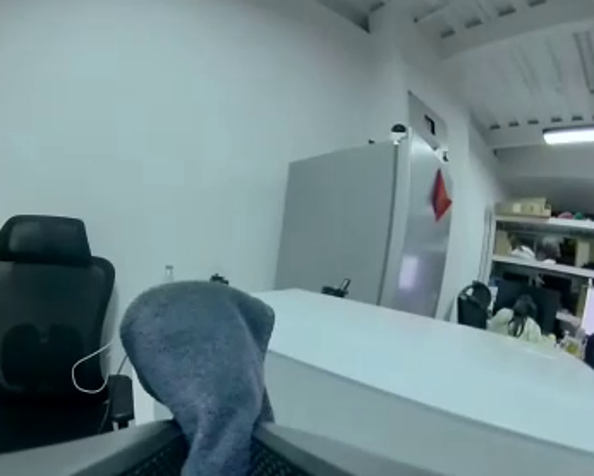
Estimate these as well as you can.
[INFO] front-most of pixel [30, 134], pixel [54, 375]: pixel [54, 375]
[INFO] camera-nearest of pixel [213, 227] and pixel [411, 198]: pixel [411, 198]
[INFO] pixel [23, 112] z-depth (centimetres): 65.2
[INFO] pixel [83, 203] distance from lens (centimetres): 80.4
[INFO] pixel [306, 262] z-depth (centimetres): 105.7
